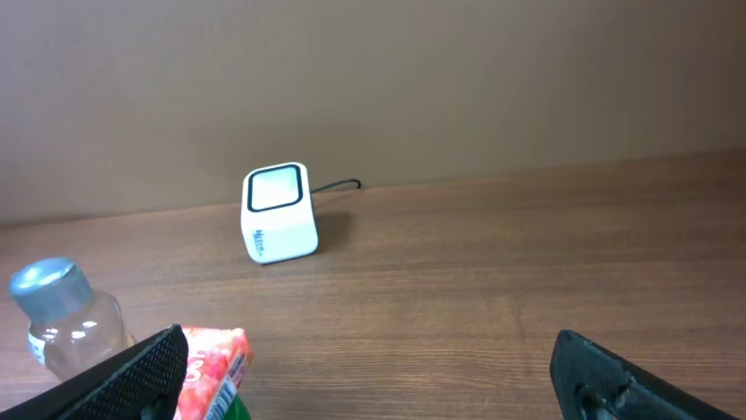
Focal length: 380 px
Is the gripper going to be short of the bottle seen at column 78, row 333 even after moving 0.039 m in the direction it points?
yes

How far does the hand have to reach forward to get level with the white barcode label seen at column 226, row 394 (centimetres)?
The fingertips would come level with the white barcode label seen at column 226, row 394 after a forward move of 6 cm.

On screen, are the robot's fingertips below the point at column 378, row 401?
No.

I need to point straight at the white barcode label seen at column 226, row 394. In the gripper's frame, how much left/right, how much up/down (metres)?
To line the gripper up with the white barcode label seen at column 226, row 394 in its own frame, it should move 0.07 m to the left and 0.10 m down.

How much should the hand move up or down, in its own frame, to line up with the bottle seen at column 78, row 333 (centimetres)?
The gripper's vertical error to the bottle seen at column 78, row 333, expressed in its own frame, is 8 cm down.

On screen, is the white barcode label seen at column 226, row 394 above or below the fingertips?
The white barcode label seen at column 226, row 394 appears below the fingertips in the frame.

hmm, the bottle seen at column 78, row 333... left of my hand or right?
To reach the bottle seen at column 78, row 333, the hand has to go left.

